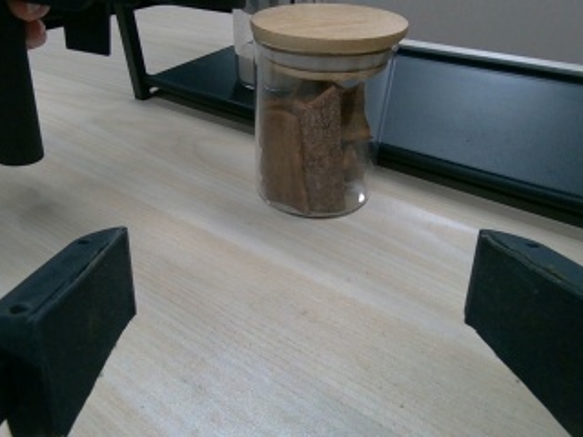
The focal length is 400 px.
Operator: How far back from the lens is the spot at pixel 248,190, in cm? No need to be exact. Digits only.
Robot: 22
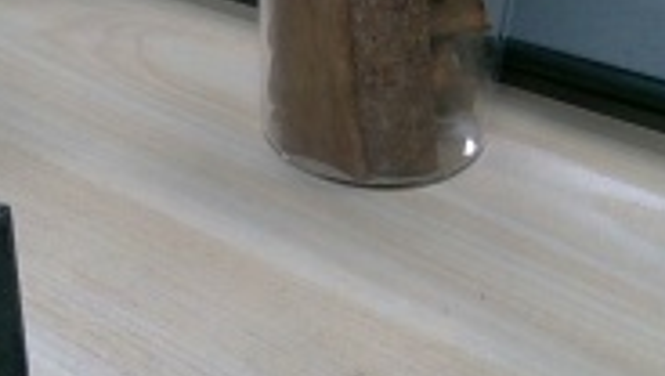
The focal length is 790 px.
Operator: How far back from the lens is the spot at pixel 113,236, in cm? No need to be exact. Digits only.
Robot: 19
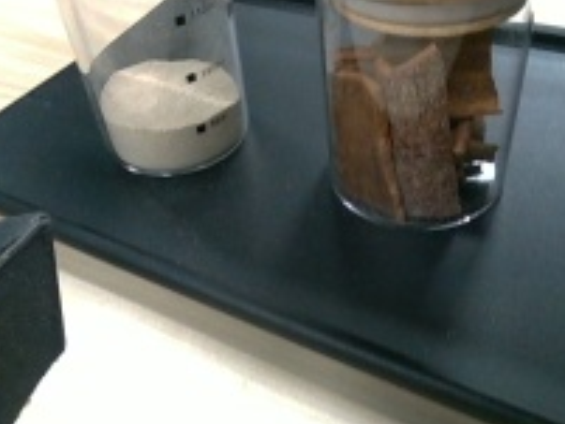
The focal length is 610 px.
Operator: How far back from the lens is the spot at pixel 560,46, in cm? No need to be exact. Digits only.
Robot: 28
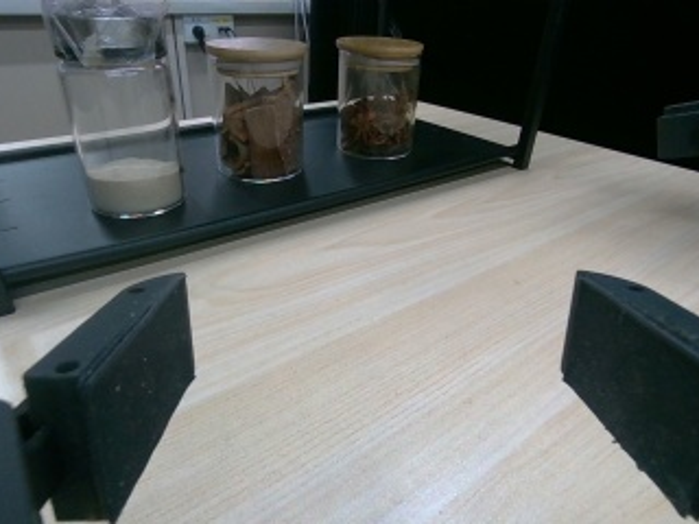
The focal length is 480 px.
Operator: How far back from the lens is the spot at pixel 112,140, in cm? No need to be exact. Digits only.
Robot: 25
